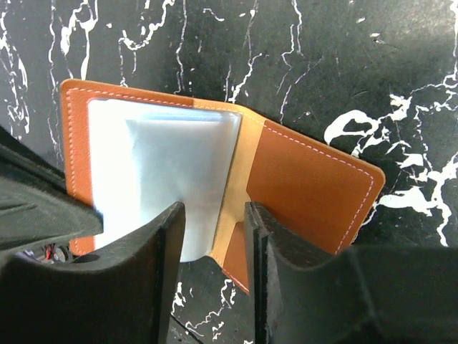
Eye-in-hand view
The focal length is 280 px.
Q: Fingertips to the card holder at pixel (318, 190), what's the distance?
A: Approx. 54mm.
